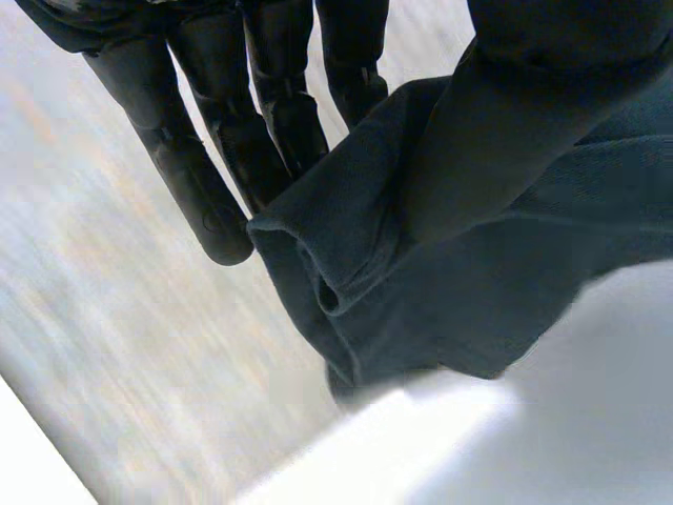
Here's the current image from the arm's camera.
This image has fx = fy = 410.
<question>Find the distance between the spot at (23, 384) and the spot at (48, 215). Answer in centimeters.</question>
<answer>22.8 cm.</answer>
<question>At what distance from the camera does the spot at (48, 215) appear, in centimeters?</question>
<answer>55.0 cm.</answer>
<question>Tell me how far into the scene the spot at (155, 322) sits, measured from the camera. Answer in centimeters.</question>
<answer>56.4 cm.</answer>
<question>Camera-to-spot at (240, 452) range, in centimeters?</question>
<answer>57.2 cm.</answer>
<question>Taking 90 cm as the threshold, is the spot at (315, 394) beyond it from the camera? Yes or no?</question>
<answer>No.</answer>
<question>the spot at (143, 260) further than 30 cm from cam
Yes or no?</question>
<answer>Yes.</answer>
